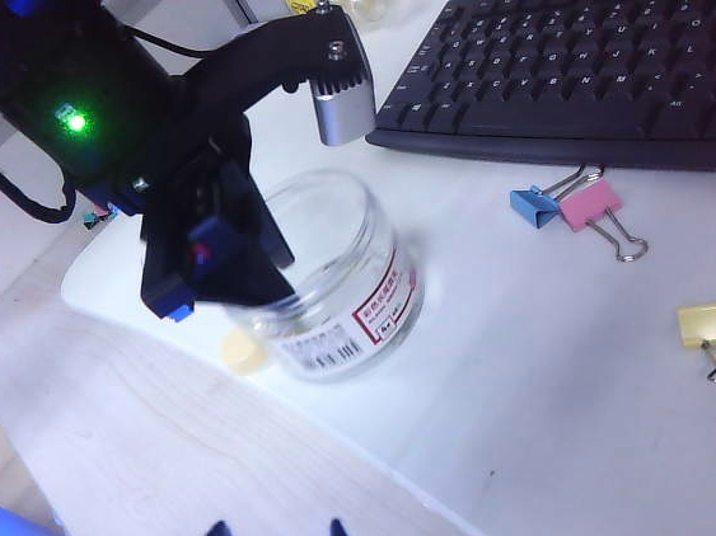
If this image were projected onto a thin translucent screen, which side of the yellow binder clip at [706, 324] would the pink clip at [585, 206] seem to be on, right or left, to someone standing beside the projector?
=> left
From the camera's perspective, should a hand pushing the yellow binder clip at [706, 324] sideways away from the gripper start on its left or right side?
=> left
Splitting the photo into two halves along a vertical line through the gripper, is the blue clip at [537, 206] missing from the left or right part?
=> left
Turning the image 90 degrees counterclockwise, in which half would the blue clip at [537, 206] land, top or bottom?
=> top
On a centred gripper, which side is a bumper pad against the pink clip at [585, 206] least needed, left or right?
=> left
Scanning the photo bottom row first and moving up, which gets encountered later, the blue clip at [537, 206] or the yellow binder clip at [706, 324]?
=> the blue clip
